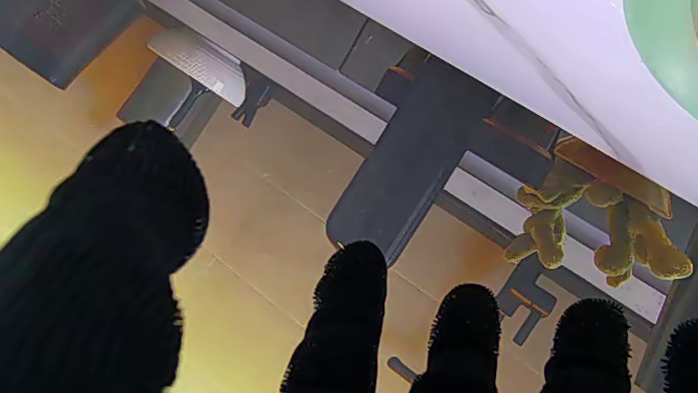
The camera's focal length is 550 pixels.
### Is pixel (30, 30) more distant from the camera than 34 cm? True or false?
True

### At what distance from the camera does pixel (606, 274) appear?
46.3 cm

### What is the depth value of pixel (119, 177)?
7.8 cm

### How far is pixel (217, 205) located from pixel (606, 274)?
42.6 cm

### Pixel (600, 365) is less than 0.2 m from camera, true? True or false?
True

